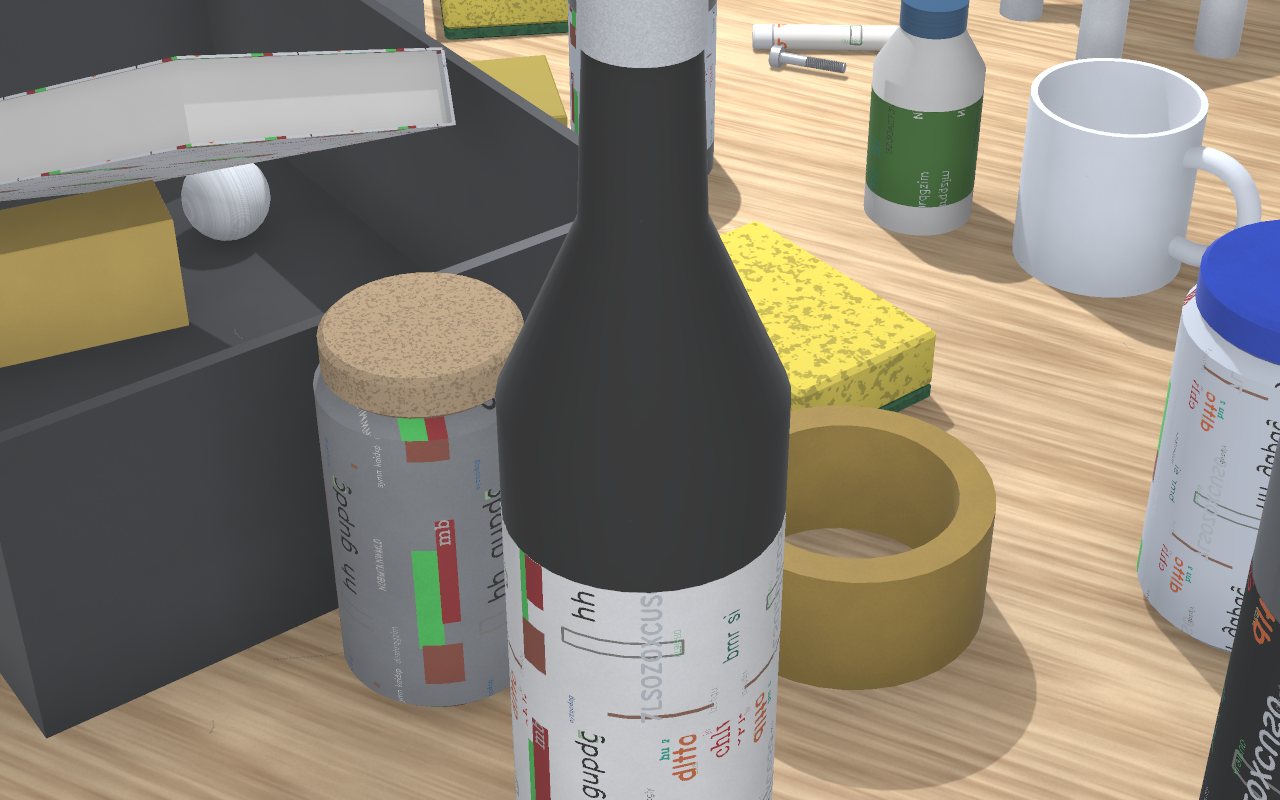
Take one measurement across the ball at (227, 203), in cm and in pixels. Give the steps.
Physical size: about 3.8 cm
Edges: (184, 212), (269, 196)
Apparent size = sqrt((269 - 184)^2 + (212 - 196)^2) = 86 px
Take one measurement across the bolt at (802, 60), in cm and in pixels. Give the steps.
Physical size: about 4.1 cm
Edges: (769, 55), (845, 67)
Apparent size = sqrt((845 - 769)^2 + (67 - 55)^2) = 77 px
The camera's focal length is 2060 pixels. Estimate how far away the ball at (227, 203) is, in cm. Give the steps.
Depth = focal length * physical size / apparent size = 2060 * 3.8 / 86 = 91.0 cm
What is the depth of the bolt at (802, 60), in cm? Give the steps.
Depth = focal length * physical size / apparent size = 2060 * 4.1 / 77 = 109.7 cm
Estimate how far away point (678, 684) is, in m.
0.537
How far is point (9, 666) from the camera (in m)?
0.696
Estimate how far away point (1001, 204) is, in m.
0.977
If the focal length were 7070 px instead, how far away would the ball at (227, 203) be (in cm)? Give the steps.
Depth = focal length * physical size / apparent size = 7070 * 3.8 / 86 = 312.4 cm
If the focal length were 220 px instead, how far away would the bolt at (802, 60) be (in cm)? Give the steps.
Depth = focal length * physical size / apparent size = 220 * 4.1 / 77 = 11.7 cm
